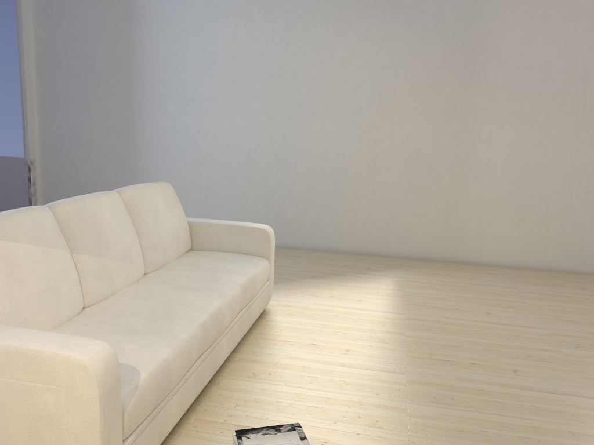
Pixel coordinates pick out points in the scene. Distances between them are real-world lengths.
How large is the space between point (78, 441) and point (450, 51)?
4374 millimetres

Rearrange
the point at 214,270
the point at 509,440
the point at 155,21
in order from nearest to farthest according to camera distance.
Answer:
the point at 509,440
the point at 214,270
the point at 155,21

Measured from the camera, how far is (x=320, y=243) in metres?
5.25

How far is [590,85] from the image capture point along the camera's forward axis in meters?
4.52

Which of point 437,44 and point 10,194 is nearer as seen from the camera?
point 437,44

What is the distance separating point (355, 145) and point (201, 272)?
8.32 ft

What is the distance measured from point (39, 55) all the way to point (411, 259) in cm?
445

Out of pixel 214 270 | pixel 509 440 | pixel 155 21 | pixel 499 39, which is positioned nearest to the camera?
pixel 509 440

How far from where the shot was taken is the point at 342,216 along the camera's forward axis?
516 cm

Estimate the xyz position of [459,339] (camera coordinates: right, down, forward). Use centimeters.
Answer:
(99, 72, 314)

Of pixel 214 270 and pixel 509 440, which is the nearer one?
pixel 509 440

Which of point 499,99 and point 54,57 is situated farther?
point 54,57

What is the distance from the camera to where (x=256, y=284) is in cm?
309

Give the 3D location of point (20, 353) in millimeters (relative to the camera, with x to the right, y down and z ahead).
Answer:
(-818, 387, 1522)

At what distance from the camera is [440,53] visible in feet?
15.5

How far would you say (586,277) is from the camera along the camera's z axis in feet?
15.3

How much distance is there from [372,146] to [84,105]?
10.2 feet

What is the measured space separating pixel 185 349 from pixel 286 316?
1.36 meters

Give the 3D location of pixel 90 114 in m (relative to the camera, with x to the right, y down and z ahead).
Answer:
(-2.21, -1.16, 5.51)

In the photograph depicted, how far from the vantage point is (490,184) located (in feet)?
15.8

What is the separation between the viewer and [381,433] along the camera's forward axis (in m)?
2.14

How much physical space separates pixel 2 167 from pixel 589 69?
18.6ft

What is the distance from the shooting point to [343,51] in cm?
488
